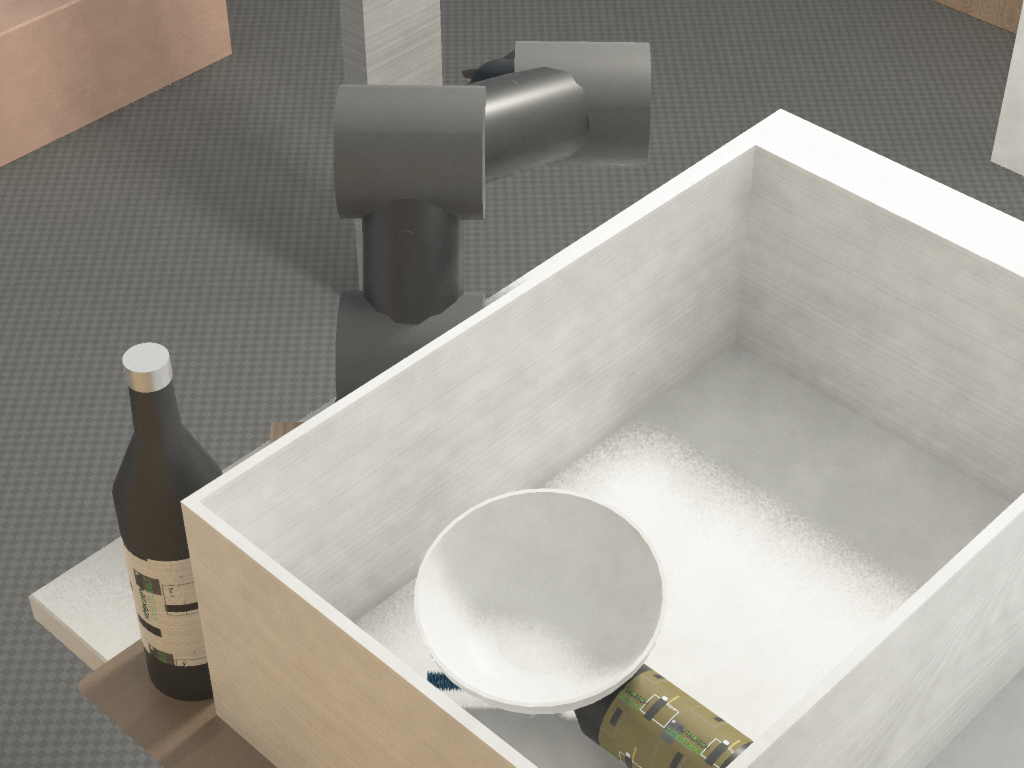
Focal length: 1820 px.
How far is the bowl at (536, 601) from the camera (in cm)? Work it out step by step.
True span ≈ 17.6 cm
Edge pixels: (414, 601), (666, 601)
Span in pixels = 666 − 414 = 252 px
Depth = focal length × true span / span in pixels = 1820 × 17.6 / 252 = 127.1 cm
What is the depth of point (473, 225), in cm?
313.3
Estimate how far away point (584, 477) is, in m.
1.522
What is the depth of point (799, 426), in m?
1.570
